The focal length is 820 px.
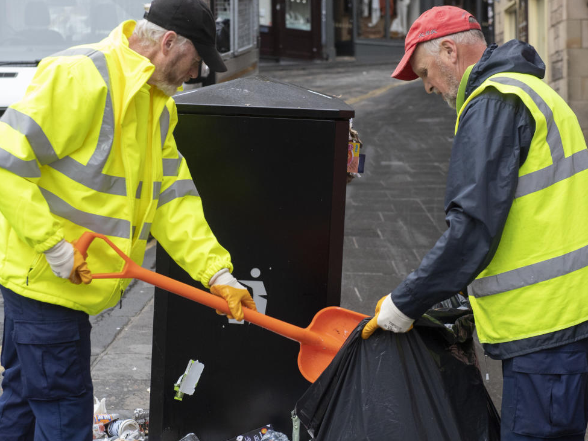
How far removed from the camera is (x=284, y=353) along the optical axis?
10.2 ft

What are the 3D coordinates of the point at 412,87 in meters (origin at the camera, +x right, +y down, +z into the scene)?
(2.54, -2.84, 17.65)

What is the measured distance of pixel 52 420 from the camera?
8.09 feet

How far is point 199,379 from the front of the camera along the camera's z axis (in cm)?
309

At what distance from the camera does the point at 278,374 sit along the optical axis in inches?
122

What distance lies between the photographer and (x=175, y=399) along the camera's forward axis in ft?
10.2

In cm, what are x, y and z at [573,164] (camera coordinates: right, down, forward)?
(72, -14, 215)

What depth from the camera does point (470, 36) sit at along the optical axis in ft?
7.79

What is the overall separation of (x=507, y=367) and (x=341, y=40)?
21980 mm

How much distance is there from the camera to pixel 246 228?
9.86 feet

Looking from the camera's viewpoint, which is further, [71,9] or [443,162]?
[443,162]

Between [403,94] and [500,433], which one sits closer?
[500,433]

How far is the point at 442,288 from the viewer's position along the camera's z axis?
214 cm

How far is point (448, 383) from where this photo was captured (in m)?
2.33

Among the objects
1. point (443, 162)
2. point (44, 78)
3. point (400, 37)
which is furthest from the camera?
point (400, 37)

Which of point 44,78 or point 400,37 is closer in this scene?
point 44,78

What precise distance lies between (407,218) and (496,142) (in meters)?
5.41

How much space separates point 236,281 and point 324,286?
0.41m

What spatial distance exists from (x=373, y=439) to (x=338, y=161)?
3.42ft

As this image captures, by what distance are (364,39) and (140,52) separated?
2139cm

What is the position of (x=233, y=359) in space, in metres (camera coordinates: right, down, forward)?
(-0.23, 0.52, 3.09)

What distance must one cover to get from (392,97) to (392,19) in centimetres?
847

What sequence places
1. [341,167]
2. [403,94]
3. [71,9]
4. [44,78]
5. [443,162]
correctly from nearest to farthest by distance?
[44,78] < [341,167] < [71,9] < [443,162] < [403,94]
